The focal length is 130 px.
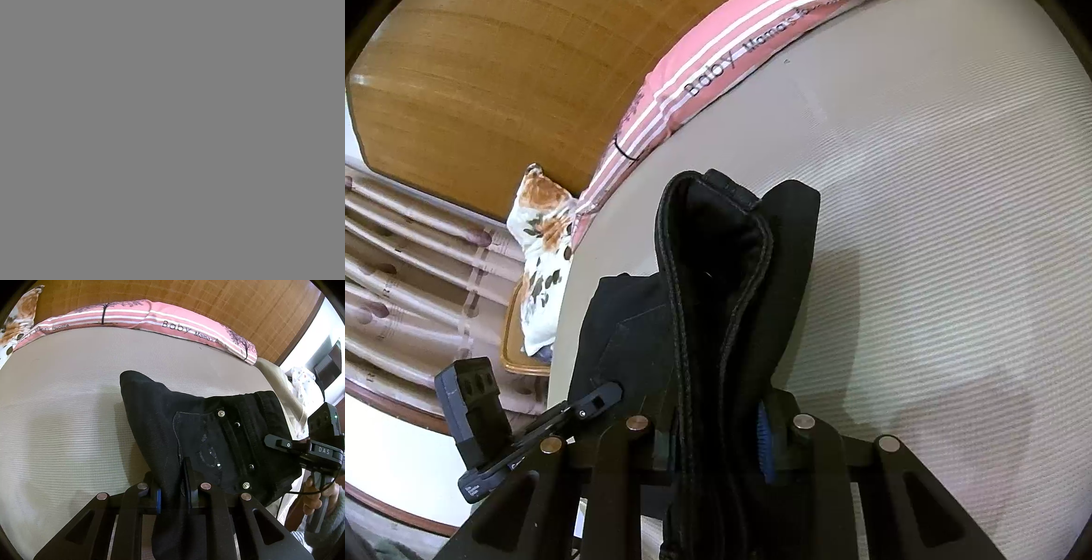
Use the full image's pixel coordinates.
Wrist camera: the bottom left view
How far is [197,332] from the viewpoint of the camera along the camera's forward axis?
362 mm

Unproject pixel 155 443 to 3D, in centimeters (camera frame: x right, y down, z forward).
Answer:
(-1.5, 1.5, 11.3)

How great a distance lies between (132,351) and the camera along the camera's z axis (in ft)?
0.881

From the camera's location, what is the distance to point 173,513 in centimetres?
9.1

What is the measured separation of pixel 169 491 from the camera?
0.323ft

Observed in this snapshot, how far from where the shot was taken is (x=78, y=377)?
0.187 metres

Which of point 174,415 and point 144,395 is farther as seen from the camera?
point 174,415

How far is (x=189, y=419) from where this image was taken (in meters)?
0.166

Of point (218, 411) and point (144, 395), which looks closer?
point (144, 395)

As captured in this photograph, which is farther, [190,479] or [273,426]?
[273,426]

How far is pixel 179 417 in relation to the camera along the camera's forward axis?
0.160 metres

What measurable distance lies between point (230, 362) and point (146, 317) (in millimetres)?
340

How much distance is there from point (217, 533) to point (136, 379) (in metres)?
0.155

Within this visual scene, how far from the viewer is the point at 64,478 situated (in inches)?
4.58

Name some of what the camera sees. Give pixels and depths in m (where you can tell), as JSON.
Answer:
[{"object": "pink striped pillow", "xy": [151, 316], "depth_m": 0.294}, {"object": "bed", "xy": [64, 408], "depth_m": 0.155}, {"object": "black pants", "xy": [215, 435], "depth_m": 0.168}, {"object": "wooden headboard", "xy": [193, 295]}]

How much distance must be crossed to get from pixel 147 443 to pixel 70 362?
26.3 centimetres

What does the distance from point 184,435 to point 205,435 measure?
30 millimetres

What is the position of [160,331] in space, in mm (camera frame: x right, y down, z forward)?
(-40, -302, 343)
